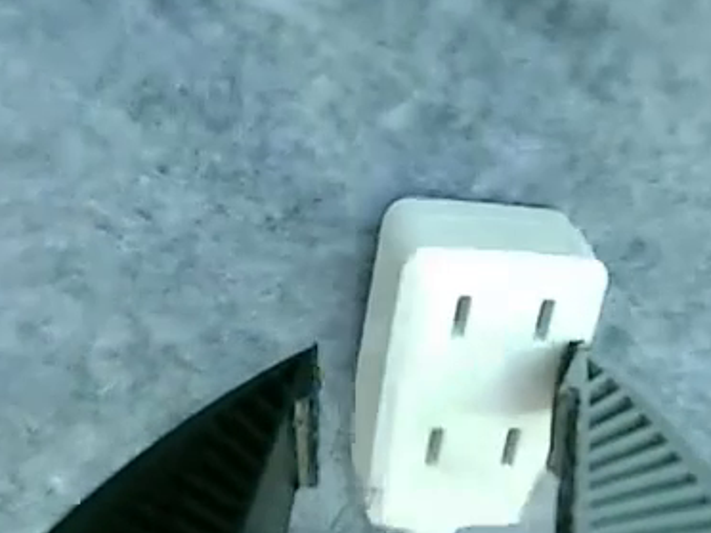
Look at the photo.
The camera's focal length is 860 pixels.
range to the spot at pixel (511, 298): 11.9 centimetres.
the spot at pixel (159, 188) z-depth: 13.0 centimetres.
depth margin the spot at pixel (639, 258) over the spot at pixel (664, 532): 4.2 centimetres.
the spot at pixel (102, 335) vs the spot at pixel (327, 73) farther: The spot at pixel (102, 335).
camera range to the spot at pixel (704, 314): 13.8 centimetres.
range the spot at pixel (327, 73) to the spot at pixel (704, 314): 7.1 centimetres.
